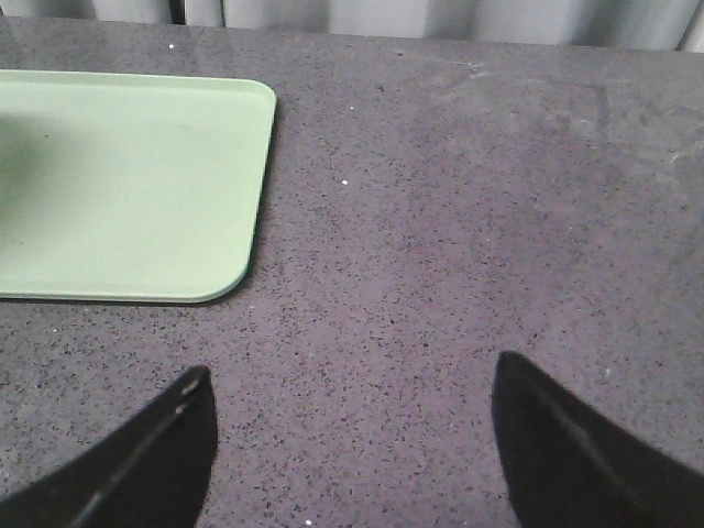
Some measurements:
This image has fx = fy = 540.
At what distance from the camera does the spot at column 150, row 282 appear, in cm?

Close to 37.1 centimetres.

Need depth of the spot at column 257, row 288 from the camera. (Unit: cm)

I'd estimate 37.4 centimetres.

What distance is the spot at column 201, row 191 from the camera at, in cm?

It's 43.5 centimetres away.

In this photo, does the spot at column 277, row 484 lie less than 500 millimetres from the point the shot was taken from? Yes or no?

Yes

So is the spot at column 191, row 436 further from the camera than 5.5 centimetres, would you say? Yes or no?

Yes

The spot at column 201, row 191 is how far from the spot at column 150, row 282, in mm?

My estimate is 95 millimetres.

